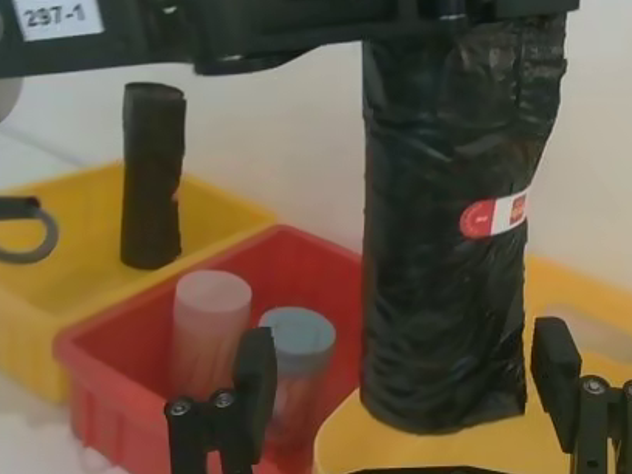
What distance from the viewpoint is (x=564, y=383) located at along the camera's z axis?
0.150m

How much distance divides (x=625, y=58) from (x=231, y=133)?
374mm

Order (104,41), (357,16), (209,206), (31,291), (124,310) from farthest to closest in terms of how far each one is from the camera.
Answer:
(209,206), (31,291), (124,310), (104,41), (357,16)

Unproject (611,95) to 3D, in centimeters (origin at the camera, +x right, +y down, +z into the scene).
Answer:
(21.1, -10.2, 41.5)

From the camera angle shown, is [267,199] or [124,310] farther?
[267,199]

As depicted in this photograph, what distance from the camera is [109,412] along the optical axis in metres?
0.358

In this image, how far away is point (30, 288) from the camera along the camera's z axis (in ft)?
1.683

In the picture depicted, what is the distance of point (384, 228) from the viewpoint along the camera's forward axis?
6.12 inches

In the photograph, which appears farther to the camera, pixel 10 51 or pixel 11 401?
pixel 11 401

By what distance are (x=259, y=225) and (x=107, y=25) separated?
404 mm

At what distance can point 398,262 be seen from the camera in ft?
0.514

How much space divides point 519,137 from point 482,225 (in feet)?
0.077

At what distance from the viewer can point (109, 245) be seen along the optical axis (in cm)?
58.8

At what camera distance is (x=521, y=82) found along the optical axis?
0.428 ft

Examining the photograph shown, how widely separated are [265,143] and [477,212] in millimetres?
477

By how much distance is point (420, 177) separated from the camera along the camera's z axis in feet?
0.468

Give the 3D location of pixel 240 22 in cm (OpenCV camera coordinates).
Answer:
(-1.4, -3.9, 11.3)

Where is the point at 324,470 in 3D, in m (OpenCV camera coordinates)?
(0.004, 0.101, 0.265)

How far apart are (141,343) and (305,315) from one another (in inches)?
4.47

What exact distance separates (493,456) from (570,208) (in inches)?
7.84

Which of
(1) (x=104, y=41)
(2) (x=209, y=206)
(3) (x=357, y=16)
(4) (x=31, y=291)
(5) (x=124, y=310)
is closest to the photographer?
(3) (x=357, y=16)

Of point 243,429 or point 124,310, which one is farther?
point 124,310

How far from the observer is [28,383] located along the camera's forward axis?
1.363ft
